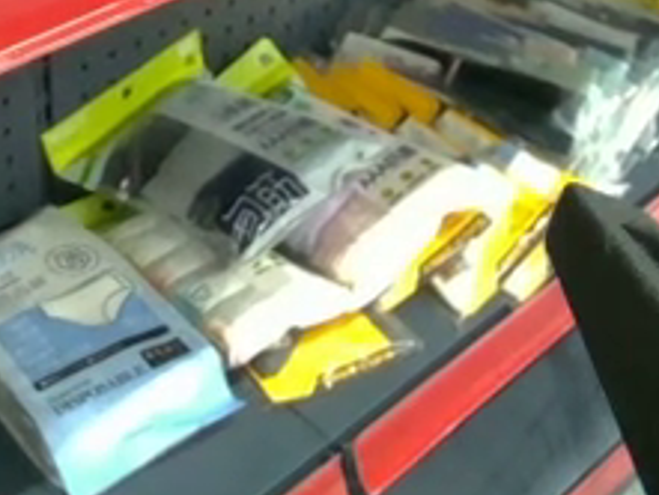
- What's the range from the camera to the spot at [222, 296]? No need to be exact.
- Estimated at 62cm.
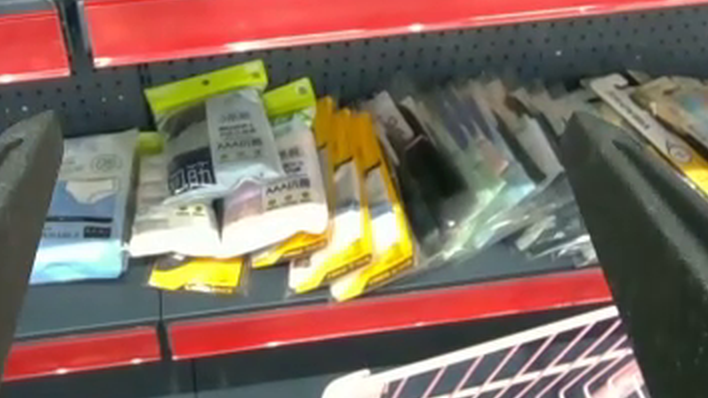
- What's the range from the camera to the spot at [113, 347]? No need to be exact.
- Estimated at 69cm.
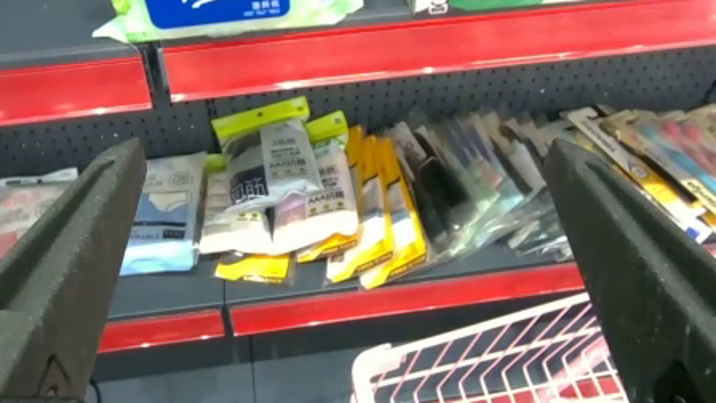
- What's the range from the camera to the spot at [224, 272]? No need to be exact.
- Estimated at 72cm.
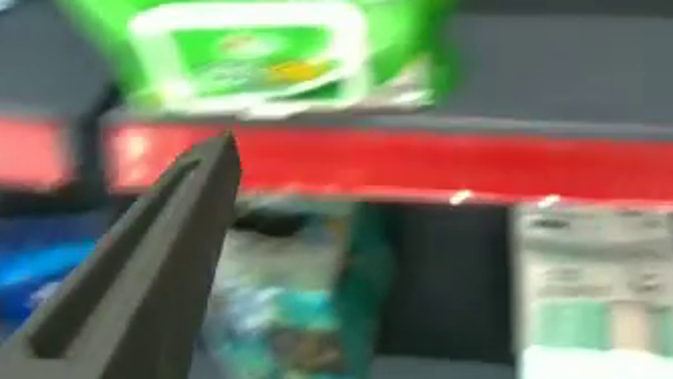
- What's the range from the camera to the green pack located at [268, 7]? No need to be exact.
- Estimated at 36cm.
